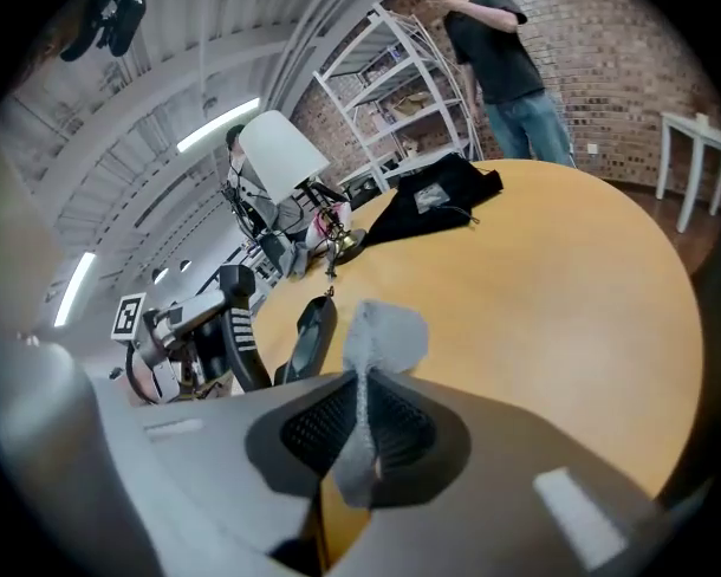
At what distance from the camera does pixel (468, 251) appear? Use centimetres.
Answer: It's roughly 25.0 centimetres from the lens.
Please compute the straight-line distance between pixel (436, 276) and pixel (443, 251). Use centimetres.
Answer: It comes to 5.8 centimetres.
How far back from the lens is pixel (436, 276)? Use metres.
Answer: About 0.255 metres from the camera.
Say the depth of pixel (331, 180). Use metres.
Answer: It's 3.455 metres away.
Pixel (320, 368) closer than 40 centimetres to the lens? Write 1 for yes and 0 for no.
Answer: 1
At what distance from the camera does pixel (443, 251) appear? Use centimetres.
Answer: About 28.2 centimetres from the camera.
